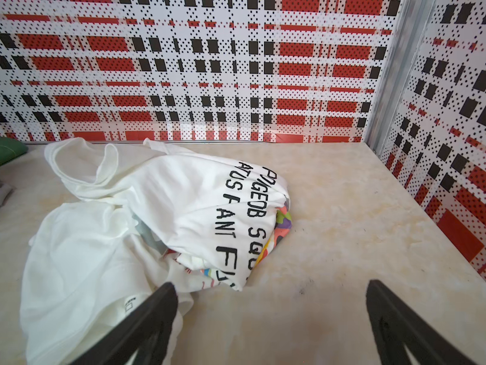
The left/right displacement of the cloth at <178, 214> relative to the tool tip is 10 cm to the left.
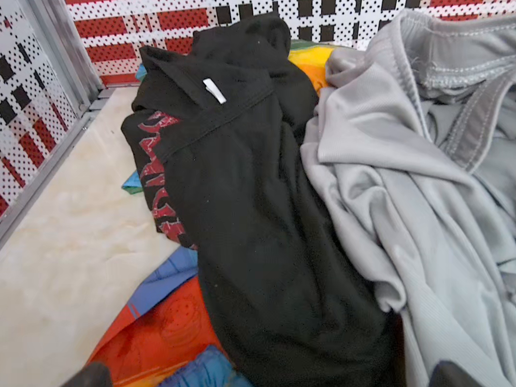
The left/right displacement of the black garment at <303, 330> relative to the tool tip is 2 cm to the right.
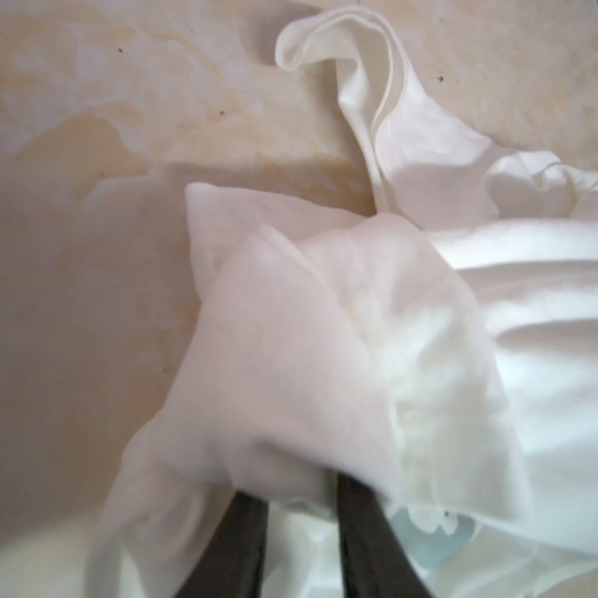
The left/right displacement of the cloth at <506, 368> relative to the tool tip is 6 cm to the right.
